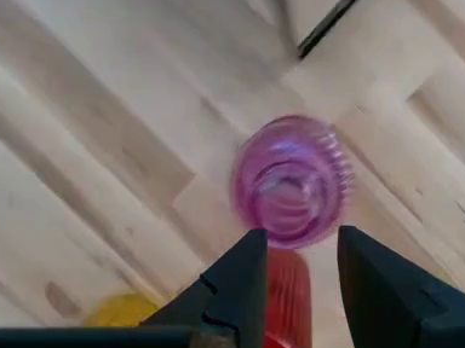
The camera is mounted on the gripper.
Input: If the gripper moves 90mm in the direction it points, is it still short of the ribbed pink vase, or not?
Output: No.
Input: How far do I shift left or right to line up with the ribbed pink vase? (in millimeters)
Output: Left: 1mm.
